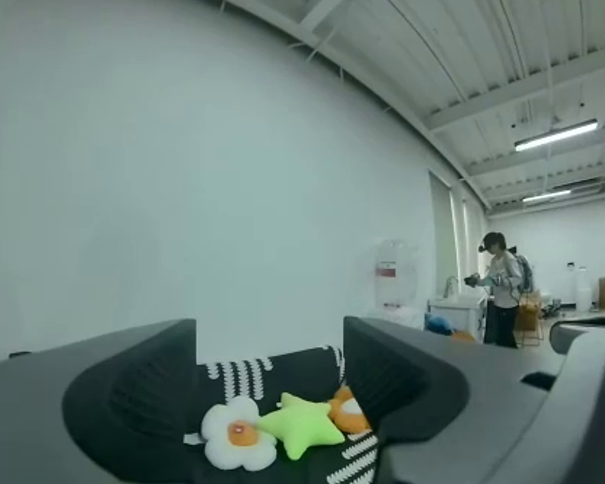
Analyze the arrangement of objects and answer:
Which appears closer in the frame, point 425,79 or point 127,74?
point 127,74

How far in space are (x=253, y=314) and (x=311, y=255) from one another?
1.544 ft

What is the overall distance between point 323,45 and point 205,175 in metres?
1.37

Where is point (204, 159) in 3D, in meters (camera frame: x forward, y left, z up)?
(0.905, 0.450, 0.379)

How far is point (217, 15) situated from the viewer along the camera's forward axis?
0.92 m

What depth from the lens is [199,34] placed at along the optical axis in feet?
2.82

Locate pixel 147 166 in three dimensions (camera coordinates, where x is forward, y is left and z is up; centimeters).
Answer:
(74.5, 64.0, 30.3)

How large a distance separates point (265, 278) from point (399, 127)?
232.2 cm

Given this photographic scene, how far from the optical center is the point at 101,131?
1.999 ft

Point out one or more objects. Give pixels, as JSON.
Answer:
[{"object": "white flower", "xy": [236, 433]}]

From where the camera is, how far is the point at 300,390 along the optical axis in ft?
3.47

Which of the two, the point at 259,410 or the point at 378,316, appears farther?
the point at 378,316

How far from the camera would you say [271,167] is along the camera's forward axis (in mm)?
1139

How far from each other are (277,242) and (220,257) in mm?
314

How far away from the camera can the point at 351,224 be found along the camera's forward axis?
1533 millimetres

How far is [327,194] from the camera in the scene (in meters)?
1.41

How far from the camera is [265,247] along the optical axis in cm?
109.5

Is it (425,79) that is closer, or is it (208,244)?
(208,244)
